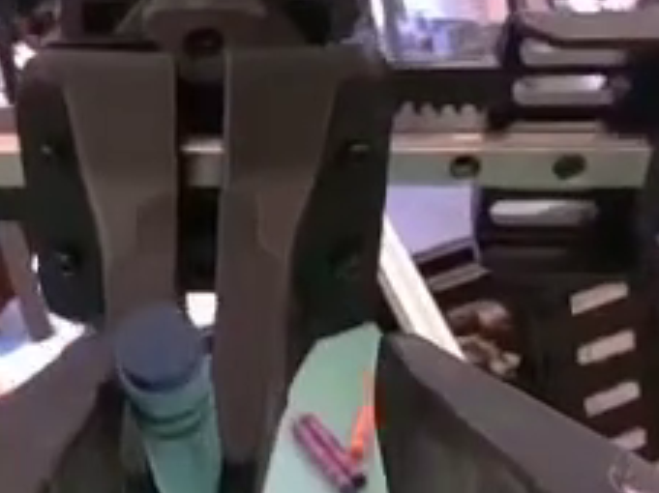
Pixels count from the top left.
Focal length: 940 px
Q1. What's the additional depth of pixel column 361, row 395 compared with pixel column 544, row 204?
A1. 37.9 centimetres

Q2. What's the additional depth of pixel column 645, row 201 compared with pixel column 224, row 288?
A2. 7.2 centimetres

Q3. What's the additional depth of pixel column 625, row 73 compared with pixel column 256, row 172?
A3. 4.6 centimetres

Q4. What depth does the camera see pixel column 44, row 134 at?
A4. 18.5 centimetres

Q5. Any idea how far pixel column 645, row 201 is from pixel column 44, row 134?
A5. 13.4 centimetres

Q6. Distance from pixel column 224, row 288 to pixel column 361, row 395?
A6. 47.1 centimetres

